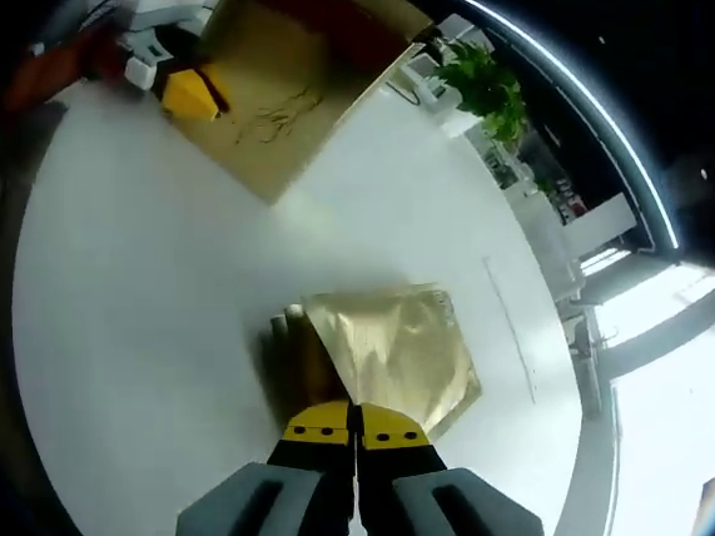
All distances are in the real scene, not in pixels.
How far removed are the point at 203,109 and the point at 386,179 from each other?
0.239 metres

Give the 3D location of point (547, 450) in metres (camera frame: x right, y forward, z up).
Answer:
(0.381, 0.336, -0.367)

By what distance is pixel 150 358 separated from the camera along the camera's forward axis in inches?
3.95

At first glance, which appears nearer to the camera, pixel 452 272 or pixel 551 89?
pixel 452 272

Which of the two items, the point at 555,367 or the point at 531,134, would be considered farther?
the point at 531,134

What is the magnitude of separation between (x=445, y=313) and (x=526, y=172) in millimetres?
3779

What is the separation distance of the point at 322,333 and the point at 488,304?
0.320m

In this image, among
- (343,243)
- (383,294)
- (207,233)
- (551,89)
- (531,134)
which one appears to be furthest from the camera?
(531,134)

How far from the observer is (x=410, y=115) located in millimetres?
561

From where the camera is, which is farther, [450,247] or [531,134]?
[531,134]

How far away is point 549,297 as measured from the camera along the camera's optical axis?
768 mm

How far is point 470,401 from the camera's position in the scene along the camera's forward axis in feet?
0.645

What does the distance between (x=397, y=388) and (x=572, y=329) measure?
8.036 feet

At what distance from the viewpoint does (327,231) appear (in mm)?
221

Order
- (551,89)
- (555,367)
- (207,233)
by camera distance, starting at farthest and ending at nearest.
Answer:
(551,89), (555,367), (207,233)

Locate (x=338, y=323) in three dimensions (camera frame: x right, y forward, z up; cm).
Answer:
(-1.0, 14.3, -3.0)

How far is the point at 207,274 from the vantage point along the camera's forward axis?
0.464 ft

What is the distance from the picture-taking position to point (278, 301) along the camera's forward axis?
6.51 inches

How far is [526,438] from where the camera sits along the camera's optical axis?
29.1 cm

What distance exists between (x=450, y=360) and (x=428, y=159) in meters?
0.408

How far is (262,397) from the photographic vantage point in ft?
0.428

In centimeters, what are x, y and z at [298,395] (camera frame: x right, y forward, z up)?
(-3.5, 14.3, -7.5)
